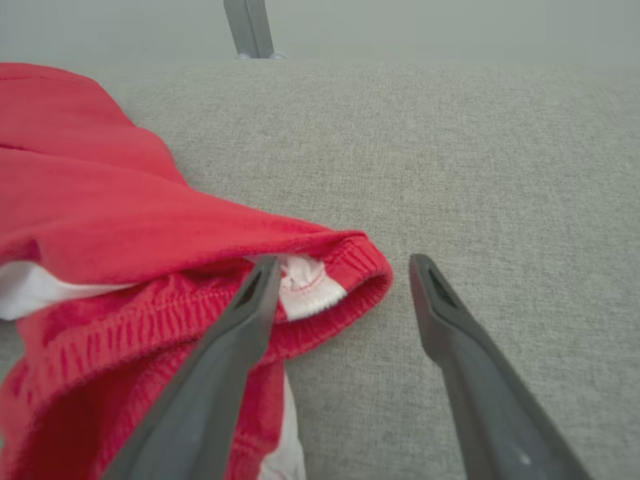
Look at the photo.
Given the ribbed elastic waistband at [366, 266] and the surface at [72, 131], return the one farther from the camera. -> the surface at [72, 131]
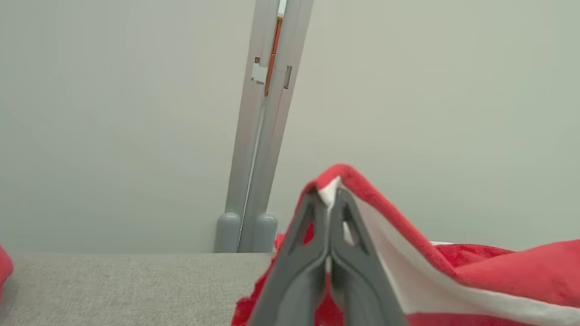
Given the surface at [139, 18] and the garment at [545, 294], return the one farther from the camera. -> the surface at [139, 18]
